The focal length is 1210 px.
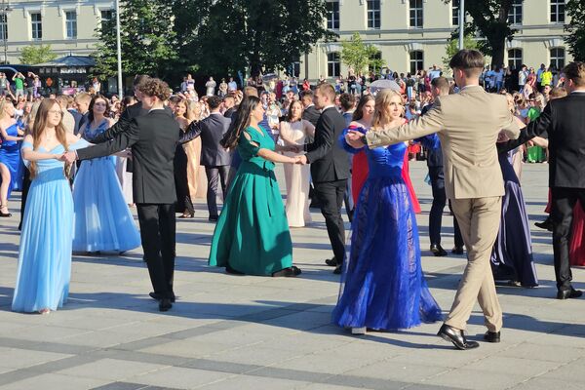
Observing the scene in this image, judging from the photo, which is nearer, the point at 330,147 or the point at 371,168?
the point at 371,168

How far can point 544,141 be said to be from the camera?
1098 centimetres

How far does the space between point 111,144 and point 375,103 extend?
221cm

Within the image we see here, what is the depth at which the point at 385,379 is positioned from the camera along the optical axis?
24.0 ft

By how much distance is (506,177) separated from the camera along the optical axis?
1112 cm

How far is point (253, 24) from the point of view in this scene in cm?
6269

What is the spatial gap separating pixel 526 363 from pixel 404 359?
2.57ft

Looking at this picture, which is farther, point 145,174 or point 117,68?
point 117,68

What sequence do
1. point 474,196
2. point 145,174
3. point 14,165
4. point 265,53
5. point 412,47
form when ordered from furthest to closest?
point 412,47 → point 265,53 → point 14,165 → point 145,174 → point 474,196

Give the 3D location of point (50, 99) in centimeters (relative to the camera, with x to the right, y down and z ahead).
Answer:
(-206, -81, 1029)

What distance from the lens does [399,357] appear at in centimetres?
798

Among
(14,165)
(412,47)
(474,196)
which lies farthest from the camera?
(412,47)

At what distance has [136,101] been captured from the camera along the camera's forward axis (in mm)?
16469

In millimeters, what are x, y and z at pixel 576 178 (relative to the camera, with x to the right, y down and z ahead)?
(2382, -135, 10125)

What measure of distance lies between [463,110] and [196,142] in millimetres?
12678

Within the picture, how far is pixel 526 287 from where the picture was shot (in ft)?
35.6

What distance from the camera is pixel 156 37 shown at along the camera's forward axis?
64.1m

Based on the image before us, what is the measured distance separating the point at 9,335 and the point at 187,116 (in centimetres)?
986

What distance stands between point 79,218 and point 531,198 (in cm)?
850

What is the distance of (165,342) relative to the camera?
862 cm

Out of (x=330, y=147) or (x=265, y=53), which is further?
(x=265, y=53)

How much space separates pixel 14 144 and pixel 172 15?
151 feet

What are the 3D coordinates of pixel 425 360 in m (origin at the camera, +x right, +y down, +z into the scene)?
(0.87, 1.08, 7.87)
